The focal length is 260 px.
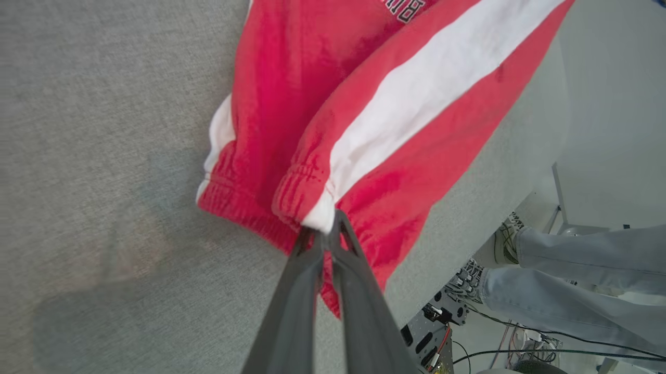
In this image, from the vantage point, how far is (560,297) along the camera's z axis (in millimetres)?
603

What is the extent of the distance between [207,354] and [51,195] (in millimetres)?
118

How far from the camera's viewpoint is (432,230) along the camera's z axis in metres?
0.26

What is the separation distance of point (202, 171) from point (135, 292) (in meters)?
0.07

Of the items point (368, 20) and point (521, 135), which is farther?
point (521, 135)

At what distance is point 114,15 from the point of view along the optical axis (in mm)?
128

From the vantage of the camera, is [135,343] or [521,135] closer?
[135,343]

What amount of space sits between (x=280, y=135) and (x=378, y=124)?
60 mm

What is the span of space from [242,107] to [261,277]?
10.7 cm

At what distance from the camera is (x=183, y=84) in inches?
5.63

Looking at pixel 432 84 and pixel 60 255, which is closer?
pixel 60 255

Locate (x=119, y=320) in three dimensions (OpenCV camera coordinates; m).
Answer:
(-0.109, 0.073, 0.128)

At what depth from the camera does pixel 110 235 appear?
0.13 meters

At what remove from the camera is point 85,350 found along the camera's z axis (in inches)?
4.74

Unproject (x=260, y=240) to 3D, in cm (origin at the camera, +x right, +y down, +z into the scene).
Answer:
(-4.5, 3.9, 16.4)

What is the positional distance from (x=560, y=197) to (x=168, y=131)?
1607 mm

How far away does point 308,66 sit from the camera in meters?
0.17

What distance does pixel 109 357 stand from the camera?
0.13 m

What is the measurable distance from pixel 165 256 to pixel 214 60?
116 mm

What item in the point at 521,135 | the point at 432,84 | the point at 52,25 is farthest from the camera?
the point at 521,135

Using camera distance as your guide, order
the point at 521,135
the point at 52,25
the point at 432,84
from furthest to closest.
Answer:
1. the point at 521,135
2. the point at 432,84
3. the point at 52,25

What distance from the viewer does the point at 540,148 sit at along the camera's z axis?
1.289 ft

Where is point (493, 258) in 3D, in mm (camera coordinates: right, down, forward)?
(625, 307, 984)
